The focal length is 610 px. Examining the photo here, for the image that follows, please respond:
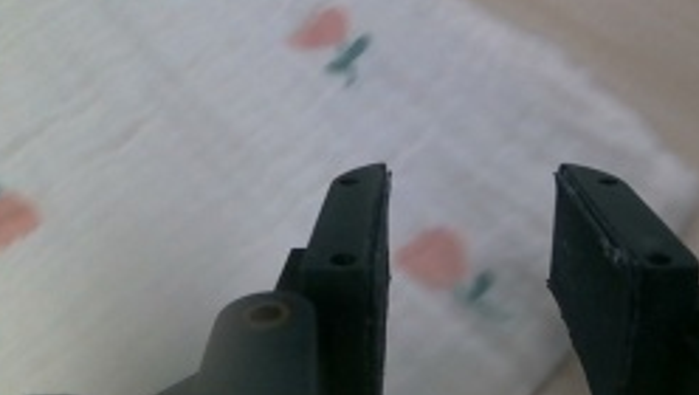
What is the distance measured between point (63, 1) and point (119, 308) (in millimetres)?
116

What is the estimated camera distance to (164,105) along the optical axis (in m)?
0.17

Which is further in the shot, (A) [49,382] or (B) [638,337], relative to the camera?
(A) [49,382]

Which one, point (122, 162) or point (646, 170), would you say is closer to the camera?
point (646, 170)

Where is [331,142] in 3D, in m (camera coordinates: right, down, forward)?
(-0.004, -0.014, 0.156)

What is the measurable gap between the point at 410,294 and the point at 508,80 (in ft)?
0.20

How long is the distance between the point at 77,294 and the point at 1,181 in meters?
0.05

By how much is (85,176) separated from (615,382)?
0.14 m

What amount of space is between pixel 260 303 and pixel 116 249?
9.5cm

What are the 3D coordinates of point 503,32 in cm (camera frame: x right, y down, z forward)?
(4.2, -4.5, 16.1)

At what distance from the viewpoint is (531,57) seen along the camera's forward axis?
15.4 centimetres

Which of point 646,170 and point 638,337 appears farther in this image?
point 646,170

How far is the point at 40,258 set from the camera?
160 mm

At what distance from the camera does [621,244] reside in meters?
0.07

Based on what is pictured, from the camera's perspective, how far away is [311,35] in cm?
17.6

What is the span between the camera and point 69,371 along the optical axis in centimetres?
14.3

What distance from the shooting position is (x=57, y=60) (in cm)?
19.5

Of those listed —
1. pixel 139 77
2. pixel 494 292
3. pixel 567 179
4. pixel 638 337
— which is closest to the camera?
pixel 638 337

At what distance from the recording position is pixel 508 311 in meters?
0.12

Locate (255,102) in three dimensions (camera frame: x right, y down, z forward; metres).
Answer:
(-0.025, -0.026, 0.168)

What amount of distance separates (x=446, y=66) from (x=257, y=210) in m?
0.06

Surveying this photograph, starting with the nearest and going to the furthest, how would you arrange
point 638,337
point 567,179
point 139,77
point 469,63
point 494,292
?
point 638,337, point 567,179, point 494,292, point 469,63, point 139,77

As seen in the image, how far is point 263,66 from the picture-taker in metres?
0.17
